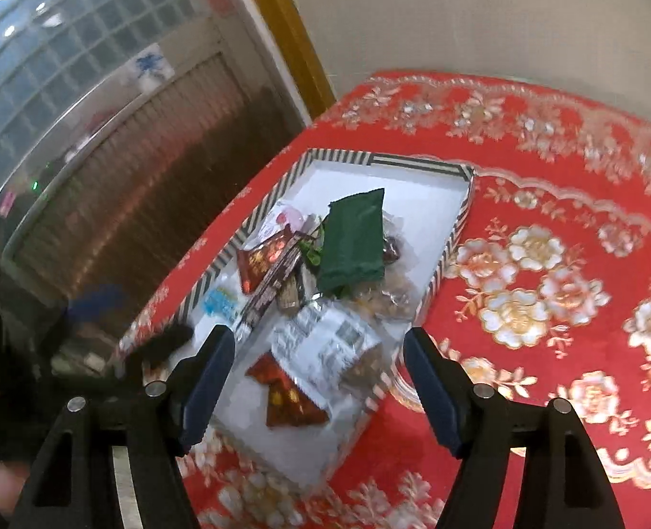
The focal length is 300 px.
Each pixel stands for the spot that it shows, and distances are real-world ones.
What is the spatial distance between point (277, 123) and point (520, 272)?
2.184ft

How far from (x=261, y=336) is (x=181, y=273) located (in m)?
0.185

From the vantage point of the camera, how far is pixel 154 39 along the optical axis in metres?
0.370

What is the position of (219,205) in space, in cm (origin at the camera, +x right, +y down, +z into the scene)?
(-24.5, -13.6, 64.3)

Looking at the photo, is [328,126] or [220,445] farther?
[328,126]

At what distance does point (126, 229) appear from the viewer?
0.486 m

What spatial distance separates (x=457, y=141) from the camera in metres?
0.350

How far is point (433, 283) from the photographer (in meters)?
0.214

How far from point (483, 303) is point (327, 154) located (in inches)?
10.45

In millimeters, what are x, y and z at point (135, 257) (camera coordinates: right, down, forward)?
(-390, -14, 520)

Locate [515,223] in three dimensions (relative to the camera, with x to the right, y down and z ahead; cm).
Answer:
(19.2, -4.1, 25.3)

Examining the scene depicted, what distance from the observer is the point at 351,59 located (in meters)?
0.607

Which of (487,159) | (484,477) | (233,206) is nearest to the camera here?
(484,477)

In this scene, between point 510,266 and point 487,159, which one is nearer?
point 510,266

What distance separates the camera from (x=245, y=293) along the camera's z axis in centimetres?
30.3

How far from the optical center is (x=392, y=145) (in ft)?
1.267

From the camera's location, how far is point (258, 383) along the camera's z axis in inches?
9.80

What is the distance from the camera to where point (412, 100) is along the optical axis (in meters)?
0.447

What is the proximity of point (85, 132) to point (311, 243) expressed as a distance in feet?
1.537

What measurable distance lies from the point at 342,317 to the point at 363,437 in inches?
3.89

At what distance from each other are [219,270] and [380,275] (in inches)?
7.80

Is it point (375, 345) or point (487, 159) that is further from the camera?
point (487, 159)

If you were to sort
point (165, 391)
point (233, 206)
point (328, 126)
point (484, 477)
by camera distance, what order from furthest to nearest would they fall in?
point (328, 126)
point (233, 206)
point (165, 391)
point (484, 477)
